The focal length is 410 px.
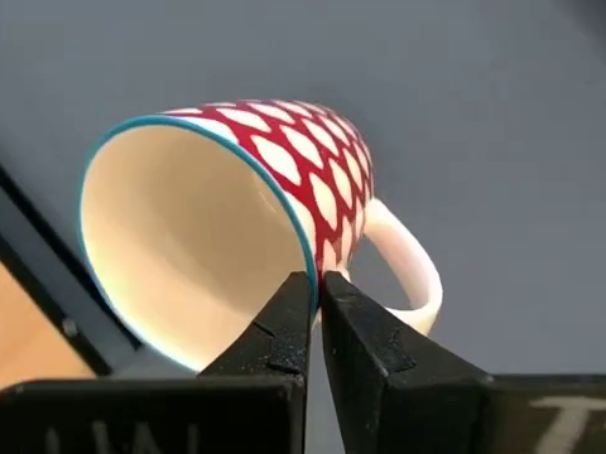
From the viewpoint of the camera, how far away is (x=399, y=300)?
0.788 feet

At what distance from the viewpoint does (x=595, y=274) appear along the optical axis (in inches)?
8.41

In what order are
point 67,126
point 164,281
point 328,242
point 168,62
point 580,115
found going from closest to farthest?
point 328,242 → point 164,281 → point 580,115 → point 168,62 → point 67,126

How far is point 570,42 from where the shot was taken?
195 mm

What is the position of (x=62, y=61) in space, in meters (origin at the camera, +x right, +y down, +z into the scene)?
(-0.154, -0.106, 0.255)

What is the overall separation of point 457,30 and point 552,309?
0.152 metres

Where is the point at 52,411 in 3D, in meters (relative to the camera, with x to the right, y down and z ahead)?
(-0.021, 0.015, 0.033)

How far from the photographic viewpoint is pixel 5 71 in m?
0.265

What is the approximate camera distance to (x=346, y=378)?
0.266ft

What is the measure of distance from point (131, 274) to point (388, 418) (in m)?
0.096

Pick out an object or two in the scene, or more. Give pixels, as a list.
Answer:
- red-patterned mug [260, 221]

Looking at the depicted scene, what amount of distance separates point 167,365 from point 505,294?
21.9 cm

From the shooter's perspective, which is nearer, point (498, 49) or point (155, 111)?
point (498, 49)

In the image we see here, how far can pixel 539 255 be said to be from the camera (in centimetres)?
21.8

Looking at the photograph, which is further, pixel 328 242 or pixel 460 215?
pixel 460 215

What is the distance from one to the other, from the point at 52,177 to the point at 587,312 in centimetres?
33.4

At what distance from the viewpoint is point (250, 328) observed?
7.3cm

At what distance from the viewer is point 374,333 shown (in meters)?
0.073
